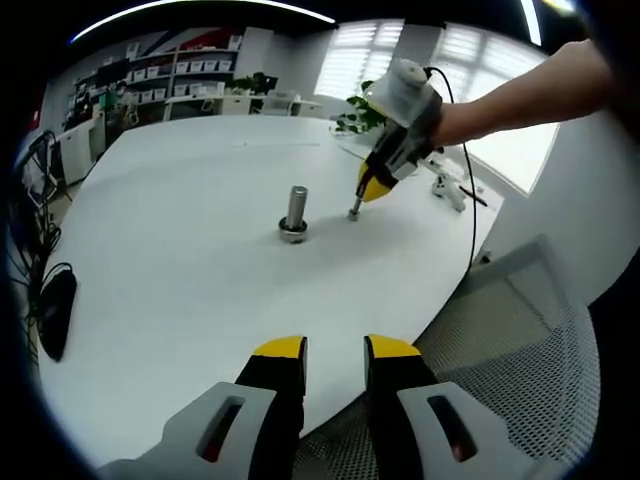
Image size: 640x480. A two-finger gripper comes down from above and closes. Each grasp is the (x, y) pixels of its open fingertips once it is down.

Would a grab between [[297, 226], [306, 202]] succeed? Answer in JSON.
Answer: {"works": true}

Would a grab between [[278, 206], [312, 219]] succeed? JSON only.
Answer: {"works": true}

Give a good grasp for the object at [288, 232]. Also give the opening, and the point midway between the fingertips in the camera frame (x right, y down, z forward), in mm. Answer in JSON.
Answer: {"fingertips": [[278, 209], [311, 215]], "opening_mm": 41, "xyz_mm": [-45, -36, 246]}

